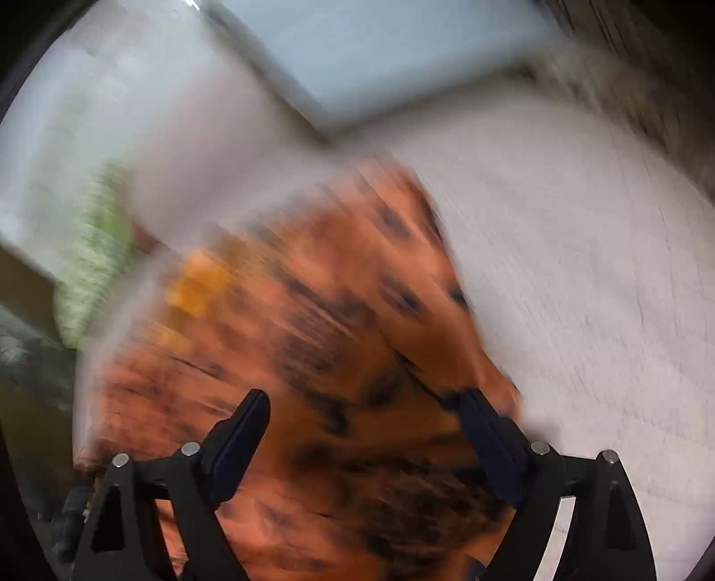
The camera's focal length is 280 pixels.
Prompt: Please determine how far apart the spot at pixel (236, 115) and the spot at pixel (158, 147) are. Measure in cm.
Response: 16.5 cm.

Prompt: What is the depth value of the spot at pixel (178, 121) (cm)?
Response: 29.6 cm.

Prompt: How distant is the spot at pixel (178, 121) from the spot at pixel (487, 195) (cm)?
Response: 45.7 cm.

